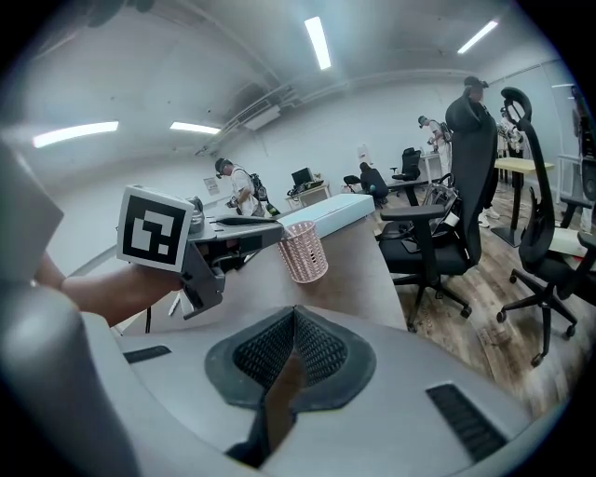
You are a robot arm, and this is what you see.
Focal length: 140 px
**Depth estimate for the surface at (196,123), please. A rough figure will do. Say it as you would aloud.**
Six feet.

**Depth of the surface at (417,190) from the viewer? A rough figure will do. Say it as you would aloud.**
Nine feet.

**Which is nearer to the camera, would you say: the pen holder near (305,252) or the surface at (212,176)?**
The pen holder near (305,252).

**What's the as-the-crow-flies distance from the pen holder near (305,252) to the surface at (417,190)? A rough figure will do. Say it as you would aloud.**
Thirteen feet.

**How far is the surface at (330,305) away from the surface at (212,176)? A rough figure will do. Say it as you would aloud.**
Seventeen feet.

